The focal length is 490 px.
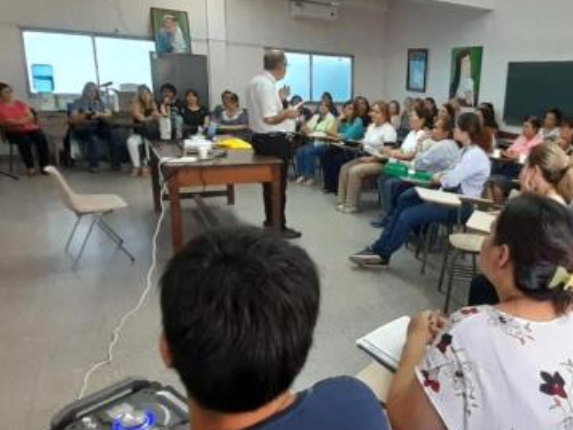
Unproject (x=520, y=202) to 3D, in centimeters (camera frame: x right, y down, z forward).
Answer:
(57, -3, 110)

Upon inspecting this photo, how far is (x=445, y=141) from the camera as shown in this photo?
13.8 feet

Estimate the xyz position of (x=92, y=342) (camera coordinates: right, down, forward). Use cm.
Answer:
(-94, 65, 279)

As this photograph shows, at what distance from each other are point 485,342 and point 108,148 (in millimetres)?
7836

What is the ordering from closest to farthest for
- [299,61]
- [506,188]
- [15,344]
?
[15,344] → [506,188] → [299,61]

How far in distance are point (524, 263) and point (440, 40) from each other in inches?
335

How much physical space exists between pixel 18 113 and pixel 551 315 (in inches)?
312

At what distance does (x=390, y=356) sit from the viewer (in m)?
1.18

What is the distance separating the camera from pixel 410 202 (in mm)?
4014

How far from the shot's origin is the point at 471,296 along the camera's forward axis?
2.09 meters

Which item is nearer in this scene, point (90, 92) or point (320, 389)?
point (320, 389)

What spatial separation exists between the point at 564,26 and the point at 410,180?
3837mm

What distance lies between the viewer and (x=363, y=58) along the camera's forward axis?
10.1 m

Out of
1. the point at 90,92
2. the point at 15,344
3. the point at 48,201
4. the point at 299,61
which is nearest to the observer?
the point at 15,344

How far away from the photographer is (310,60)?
10034 millimetres

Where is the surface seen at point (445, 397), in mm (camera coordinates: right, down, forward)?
(304, 348, 898)

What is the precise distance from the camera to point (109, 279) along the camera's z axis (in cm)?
360

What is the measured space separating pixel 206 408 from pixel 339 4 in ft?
32.4

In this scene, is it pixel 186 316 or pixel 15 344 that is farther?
pixel 15 344

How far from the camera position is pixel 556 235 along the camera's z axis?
3.26 ft

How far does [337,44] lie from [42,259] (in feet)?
24.5

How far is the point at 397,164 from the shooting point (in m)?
4.71

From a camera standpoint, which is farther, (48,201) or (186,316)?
(48,201)
